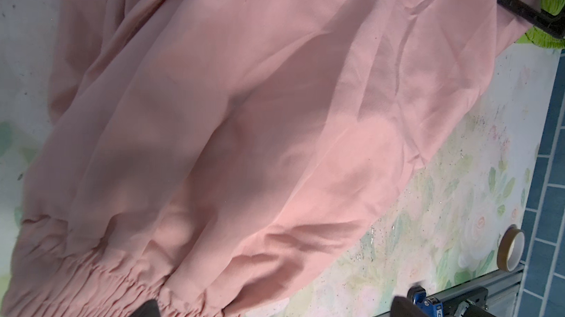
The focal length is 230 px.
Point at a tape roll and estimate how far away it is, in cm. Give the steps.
Pixel: (511, 245)
Edges: (502, 270), (518, 229)
Size in pixels = sqrt((518 - 502)^2 + (270 - 229)^2) = 44 px
Physical size: about 9.4 cm
Distance = focal length * physical size / size in pixels = 230 * 9.4 / 44 = 49.1 cm
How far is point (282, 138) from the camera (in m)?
0.141
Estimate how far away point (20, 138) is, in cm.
13.6
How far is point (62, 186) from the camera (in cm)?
11.7
